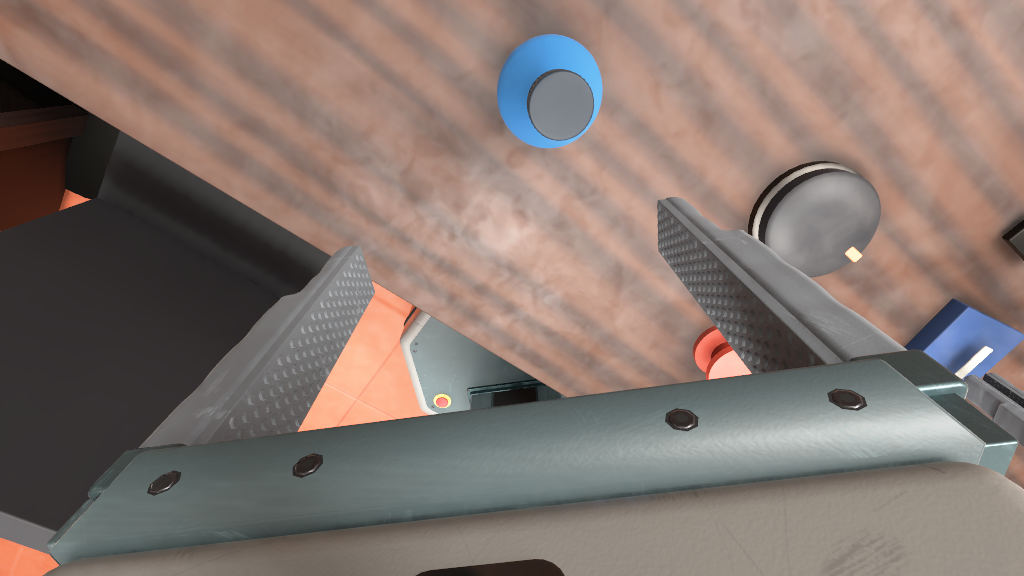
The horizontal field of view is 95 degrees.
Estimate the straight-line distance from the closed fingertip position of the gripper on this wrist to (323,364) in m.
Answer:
0.091

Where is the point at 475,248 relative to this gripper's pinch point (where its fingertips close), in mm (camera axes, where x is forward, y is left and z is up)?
(286, 38, 24)

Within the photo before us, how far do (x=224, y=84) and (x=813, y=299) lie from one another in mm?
489

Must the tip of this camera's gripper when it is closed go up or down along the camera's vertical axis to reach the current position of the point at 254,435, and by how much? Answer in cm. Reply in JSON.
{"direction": "down", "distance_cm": 5.4}

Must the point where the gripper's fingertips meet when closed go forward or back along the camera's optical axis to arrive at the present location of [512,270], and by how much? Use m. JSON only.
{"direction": "forward", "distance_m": 0.298}

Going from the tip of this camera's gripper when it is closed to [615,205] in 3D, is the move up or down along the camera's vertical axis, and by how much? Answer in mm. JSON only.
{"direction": "up", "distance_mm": 66}

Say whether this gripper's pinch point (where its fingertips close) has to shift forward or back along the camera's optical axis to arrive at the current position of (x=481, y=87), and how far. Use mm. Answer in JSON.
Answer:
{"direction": "forward", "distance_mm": 216}

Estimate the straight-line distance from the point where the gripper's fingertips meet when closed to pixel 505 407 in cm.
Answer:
13.4

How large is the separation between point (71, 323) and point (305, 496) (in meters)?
0.756

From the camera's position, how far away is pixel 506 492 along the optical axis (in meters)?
0.064

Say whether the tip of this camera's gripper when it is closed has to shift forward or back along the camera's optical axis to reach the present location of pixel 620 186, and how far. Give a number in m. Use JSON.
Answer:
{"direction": "forward", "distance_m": 0.257}

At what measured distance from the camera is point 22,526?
0.442 metres

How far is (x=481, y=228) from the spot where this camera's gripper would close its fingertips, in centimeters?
28.2

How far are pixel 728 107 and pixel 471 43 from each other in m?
0.240

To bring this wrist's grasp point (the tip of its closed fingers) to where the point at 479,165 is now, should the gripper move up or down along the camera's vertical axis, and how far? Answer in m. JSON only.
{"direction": "up", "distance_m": 0.101}

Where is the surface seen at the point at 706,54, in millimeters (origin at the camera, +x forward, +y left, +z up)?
(412, -171, 205)

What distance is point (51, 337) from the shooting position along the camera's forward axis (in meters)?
0.575

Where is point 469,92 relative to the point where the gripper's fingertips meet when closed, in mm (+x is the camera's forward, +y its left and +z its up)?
(218, 38, 160)

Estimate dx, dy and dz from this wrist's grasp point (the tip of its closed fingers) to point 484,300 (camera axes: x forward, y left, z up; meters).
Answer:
(0.314, 0.030, -0.032)

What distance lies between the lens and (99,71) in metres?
0.417
